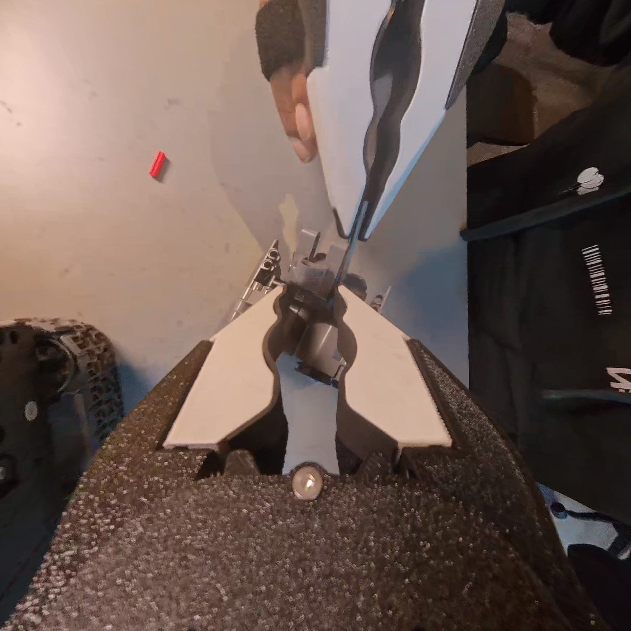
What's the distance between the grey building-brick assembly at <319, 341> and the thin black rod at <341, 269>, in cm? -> 3.9 cm.
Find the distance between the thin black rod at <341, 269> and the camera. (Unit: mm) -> 138 mm.
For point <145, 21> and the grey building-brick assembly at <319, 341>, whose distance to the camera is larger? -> Point <145, 21>.
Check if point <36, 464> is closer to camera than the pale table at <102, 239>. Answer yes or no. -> Yes.
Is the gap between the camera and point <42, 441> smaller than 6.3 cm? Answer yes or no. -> No.
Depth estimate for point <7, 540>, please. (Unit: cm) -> 8.6 cm.
